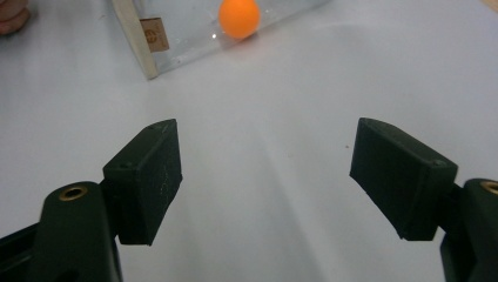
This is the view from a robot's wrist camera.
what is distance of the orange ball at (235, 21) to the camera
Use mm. 239 mm
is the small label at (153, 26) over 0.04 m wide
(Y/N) N
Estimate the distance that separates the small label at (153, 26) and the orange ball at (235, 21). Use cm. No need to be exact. 7 cm
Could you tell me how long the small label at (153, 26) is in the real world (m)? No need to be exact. 0.03 m
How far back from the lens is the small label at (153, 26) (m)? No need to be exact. 0.21 m
